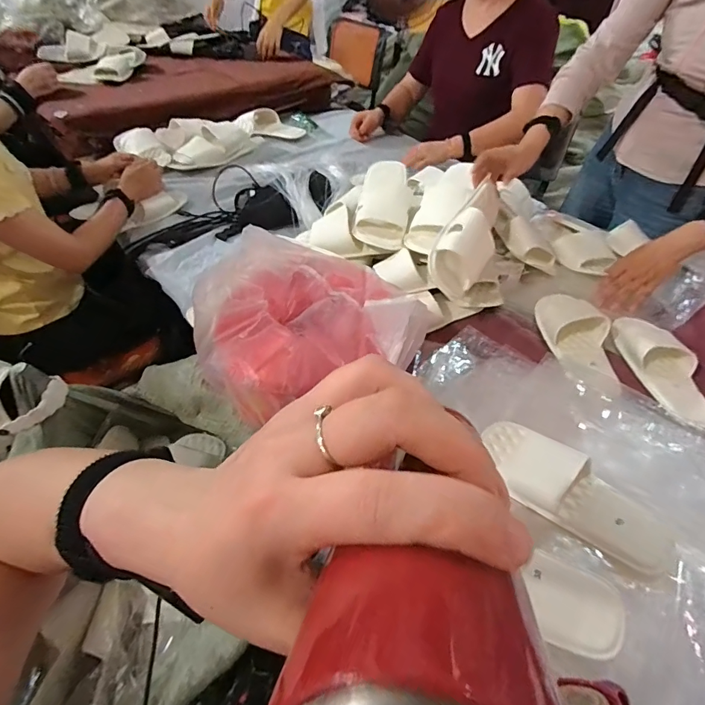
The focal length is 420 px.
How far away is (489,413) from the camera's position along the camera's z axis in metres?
0.639

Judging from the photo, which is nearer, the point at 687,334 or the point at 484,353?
the point at 484,353

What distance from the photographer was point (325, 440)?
137mm

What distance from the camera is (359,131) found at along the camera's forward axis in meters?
1.417

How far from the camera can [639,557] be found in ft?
1.585

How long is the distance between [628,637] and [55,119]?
1.635m

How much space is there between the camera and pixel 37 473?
0.278m

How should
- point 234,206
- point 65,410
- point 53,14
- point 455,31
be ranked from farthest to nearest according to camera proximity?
point 53,14
point 455,31
point 234,206
point 65,410

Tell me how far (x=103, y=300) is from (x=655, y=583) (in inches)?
45.18

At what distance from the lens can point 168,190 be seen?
42.20 inches

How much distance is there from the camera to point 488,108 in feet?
4.325

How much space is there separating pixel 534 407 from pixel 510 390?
4.4cm

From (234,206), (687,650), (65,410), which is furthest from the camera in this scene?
(234,206)

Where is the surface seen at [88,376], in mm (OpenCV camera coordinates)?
(-658, 59, 1052)

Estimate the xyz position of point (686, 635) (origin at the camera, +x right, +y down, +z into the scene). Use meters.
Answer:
(0.334, 0.283, 0.422)

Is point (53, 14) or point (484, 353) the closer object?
point (484, 353)

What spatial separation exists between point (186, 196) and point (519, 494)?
1020mm

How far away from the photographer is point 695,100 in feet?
2.782

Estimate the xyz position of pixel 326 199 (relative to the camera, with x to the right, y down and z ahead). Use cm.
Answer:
(-6.8, -39.9, 110.0)

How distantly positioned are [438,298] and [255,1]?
6.206 feet

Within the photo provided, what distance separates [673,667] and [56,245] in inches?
44.29

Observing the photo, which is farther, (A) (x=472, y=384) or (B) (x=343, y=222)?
(B) (x=343, y=222)

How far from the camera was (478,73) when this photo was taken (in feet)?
4.307
